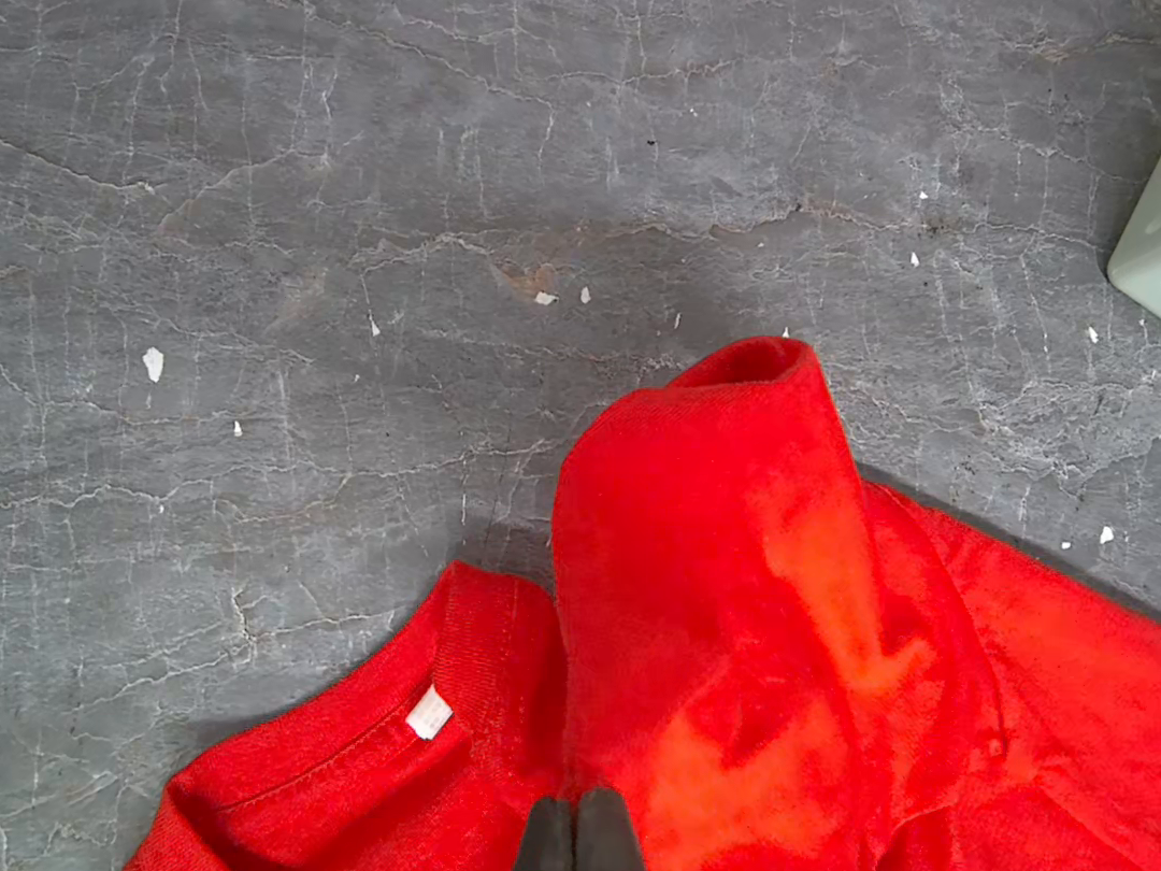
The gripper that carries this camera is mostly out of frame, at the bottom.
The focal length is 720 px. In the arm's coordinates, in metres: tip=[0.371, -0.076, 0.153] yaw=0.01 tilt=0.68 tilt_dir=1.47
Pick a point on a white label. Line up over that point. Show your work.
White label: pixel (432, 714)
Going straight down, the gripper lands at: (534, 709)
Offset right in the picture ≈ -0.030 m
Offset up in the picture ≈ -0.002 m
Picture right, in the arm's axes = (cos(yaw), sin(yaw)) = (cos(0.01), sin(0.01)) = (1.000, 0.010)
Picture up, in the arm's axes = (-sin(yaw), cos(yaw)) = (-0.010, 1.000)
Move = offset right × picture right + offset up × picture up = -0.030 × (1.000, 0.010) + (-0.002) × (-0.010, 1.000) = (-0.030, -0.002) m
Goal = tip + move = (0.371, -0.076) + (-0.030, -0.002) = (0.341, -0.078) m
Length of the move = √((-0.030)² + (-0.002)²) = 0.030 m
Lined up to begin with (within 0.02 m)? 0.030 ≥ 0.02, so no
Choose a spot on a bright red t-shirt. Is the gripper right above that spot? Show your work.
Bright red t-shirt: pixel (1042, 861)
Going straight down, the gripper lands at: (534, 709)
Offset right in the picture ≈ 0.167 m
Offset up in the picture ≈ -0.049 m
Picture right, in the arm's axes = (cos(yaw), sin(yaw)) = (cos(0.01), sin(0.01)) = (1.000, 0.010)
Picture up, in the arm's axes = (-sin(yaw), cos(yaw)) = (-0.010, 1.000)
Move = offset right × picture right + offset up × picture up = 0.167 × (1.000, 0.010) + (-0.049) × (-0.010, 1.000) = (0.167, -0.047) m
Goal = tip + move = (0.371, -0.076) + (0.167, -0.047) = (0.538, -0.123) m
Length of the move = √(0.167² + (-0.047)²) = 0.173 m
Lined up (within 0.02 m)? 0.173 ≥ 0.02, so no
